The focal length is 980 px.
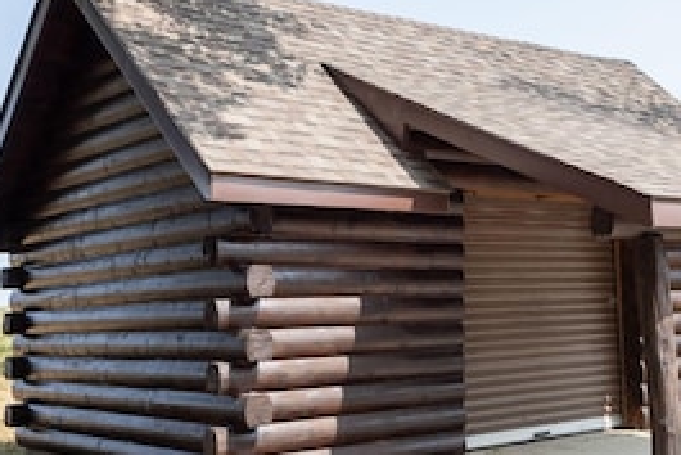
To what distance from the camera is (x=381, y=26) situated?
11.4 meters

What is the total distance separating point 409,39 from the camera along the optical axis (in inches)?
447

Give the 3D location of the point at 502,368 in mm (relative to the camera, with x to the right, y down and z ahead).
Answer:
(1613, 1407, 9574)

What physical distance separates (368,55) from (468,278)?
2.65 meters

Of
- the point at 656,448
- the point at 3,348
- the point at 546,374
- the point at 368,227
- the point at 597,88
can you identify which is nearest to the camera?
the point at 656,448

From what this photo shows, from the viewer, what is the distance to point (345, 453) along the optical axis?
25.9ft

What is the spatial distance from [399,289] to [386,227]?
20.9 inches

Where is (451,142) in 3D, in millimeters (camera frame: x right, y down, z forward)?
(930, -708, 8118)

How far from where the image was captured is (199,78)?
27.5 feet

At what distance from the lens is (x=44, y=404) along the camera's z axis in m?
10.9

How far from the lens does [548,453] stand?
29.6ft

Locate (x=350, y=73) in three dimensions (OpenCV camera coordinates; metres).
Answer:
(0.12, -1.45, 9.30)

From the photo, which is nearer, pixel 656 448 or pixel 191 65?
pixel 656 448

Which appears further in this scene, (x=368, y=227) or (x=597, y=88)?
(x=597, y=88)

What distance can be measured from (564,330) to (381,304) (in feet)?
9.51

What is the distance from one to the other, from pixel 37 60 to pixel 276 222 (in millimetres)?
3677

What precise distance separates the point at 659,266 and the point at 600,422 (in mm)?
4042

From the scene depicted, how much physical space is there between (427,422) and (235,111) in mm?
3049

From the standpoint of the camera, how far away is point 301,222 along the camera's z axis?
308 inches

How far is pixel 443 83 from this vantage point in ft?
32.6

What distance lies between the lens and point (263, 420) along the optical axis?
7408mm

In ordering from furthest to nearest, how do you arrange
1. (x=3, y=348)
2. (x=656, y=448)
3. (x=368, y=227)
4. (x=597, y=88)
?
(x=3, y=348)
(x=597, y=88)
(x=368, y=227)
(x=656, y=448)

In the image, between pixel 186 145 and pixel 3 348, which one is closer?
pixel 186 145
